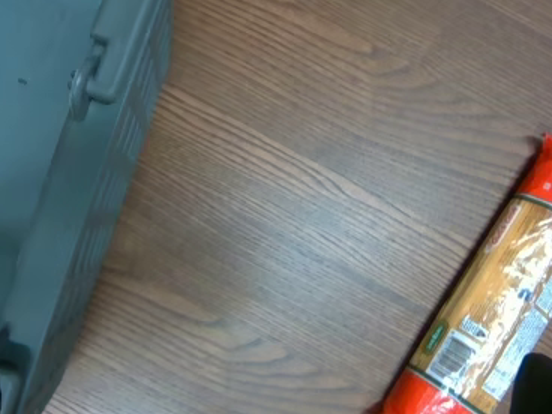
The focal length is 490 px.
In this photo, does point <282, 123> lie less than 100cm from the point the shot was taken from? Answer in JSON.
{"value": true}
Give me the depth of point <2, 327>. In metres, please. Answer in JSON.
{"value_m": 0.15}
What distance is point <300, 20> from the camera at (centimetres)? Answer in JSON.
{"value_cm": 45}
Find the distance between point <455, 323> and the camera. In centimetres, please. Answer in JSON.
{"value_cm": 42}
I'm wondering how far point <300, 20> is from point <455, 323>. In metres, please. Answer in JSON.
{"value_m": 0.30}
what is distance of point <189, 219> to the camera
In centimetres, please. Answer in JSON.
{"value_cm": 43}
